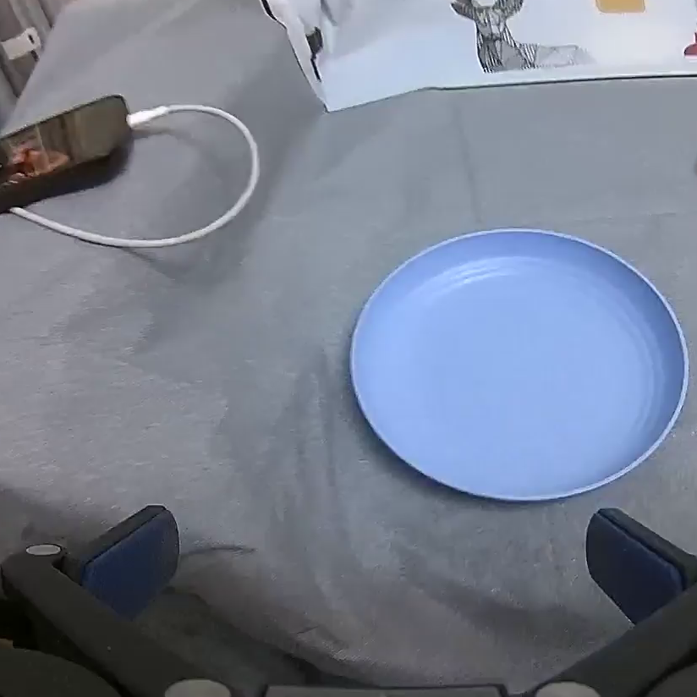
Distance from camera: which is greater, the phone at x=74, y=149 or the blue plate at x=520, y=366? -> the blue plate
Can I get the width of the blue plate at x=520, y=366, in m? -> 0.201 metres
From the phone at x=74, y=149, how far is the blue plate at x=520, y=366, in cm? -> 28.9 centimetres
